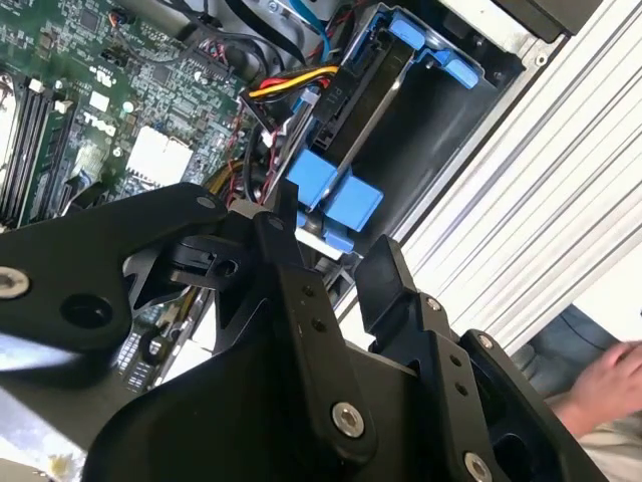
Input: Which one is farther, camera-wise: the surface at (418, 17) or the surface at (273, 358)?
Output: the surface at (418, 17)
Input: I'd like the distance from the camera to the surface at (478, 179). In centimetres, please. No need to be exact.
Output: 37 centimeters
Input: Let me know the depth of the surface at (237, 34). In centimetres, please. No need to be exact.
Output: 29 centimeters
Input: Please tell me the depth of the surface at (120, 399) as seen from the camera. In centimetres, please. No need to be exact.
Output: 6 centimeters
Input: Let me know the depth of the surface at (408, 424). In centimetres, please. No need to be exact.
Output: 8 centimeters
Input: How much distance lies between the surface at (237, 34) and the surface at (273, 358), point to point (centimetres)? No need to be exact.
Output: 28 centimeters
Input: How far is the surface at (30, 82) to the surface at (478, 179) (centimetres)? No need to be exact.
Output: 38 centimeters
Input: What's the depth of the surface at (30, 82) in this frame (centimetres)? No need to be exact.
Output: 30 centimeters
